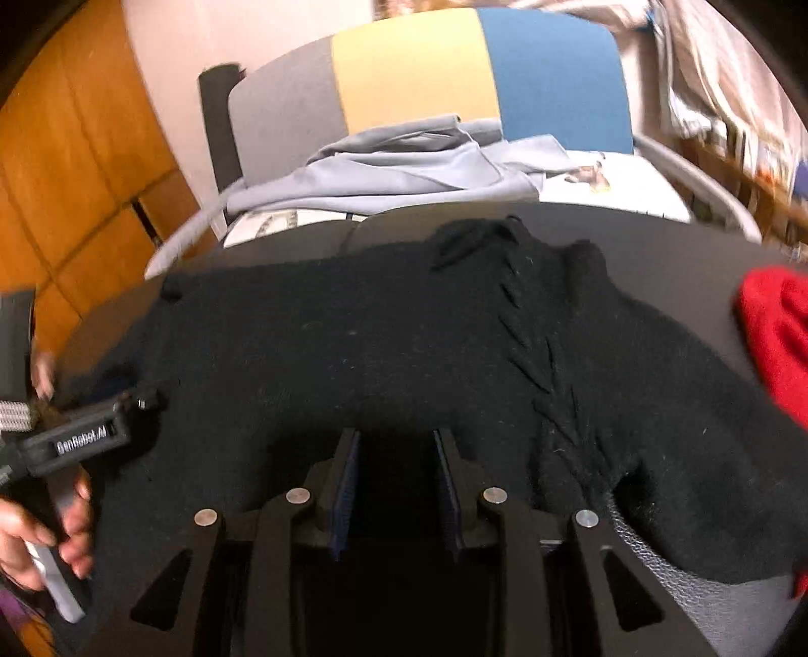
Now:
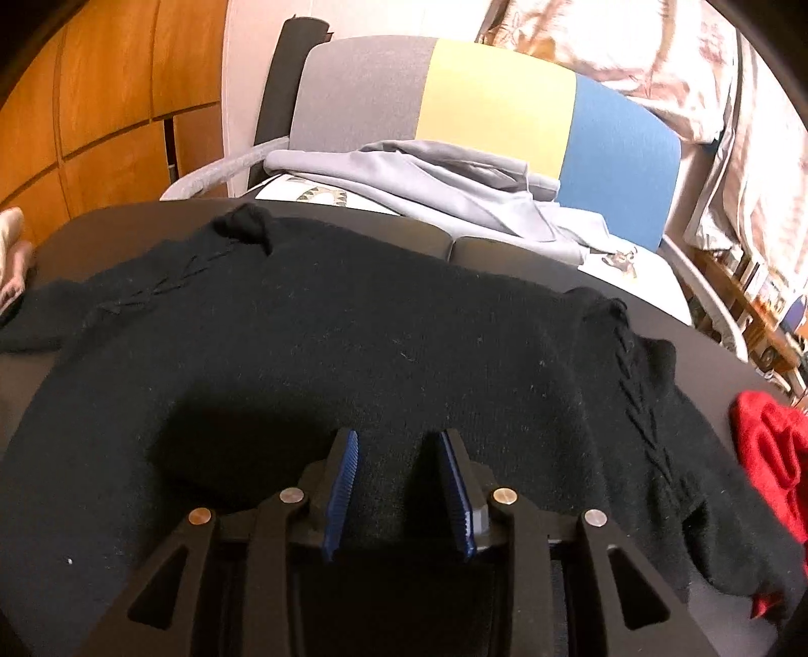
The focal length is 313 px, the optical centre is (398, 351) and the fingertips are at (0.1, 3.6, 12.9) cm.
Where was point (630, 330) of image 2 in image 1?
[524, 247]
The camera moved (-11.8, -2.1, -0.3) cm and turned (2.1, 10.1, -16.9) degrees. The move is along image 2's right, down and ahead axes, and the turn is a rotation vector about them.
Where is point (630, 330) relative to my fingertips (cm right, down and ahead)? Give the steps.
In image 1: (524, 247)
Lens distortion: too large to triangulate
Depth ≈ 19.5 cm
Right of the camera ≈ 18.2 cm
Down from the camera ≈ -1.6 cm
Offset = (right, down, depth) − fingertips = (18.2, -1.6, 19.5) − (0.1, 3.6, 12.9) = (18.1, -5.2, 6.6) cm
Would the fingertips close on that exact spot? no
